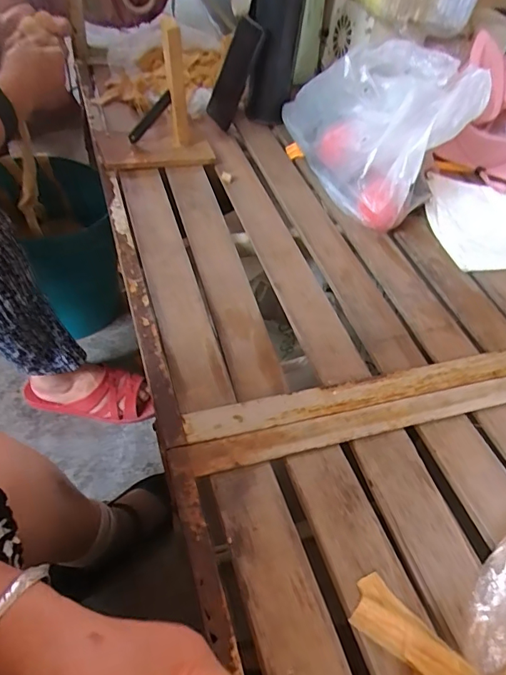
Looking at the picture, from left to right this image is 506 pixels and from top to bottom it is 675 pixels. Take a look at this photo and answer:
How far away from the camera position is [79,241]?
2.652 ft

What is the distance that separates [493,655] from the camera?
33.5cm

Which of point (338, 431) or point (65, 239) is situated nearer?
point (338, 431)

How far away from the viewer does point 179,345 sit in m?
0.52

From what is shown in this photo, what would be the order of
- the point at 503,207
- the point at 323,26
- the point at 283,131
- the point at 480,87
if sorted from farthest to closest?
the point at 323,26 > the point at 283,131 > the point at 503,207 > the point at 480,87

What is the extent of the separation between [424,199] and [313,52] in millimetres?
563

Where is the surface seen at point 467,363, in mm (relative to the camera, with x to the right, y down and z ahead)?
(251, 30, 561)

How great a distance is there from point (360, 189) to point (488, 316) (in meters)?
0.25

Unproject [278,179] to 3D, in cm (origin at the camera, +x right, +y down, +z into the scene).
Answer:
(4.1, -25.4, 77.3)

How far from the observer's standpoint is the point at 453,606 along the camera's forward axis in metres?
0.36

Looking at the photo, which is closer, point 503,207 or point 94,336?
point 503,207

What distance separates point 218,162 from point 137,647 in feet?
2.26

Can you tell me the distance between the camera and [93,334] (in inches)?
38.64

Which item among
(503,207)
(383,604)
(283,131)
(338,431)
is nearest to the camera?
(383,604)

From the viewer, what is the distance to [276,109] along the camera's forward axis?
95.0 centimetres

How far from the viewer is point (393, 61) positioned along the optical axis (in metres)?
0.70

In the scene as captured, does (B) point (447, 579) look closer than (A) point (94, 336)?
Yes

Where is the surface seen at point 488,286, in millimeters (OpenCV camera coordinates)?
(326, -70, 667)

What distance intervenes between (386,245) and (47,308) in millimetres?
479

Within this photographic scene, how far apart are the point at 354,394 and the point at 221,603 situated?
0.25 metres

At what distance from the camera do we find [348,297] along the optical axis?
0.62 metres

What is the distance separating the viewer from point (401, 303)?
0.63 m

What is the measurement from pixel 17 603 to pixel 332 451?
0.30 meters
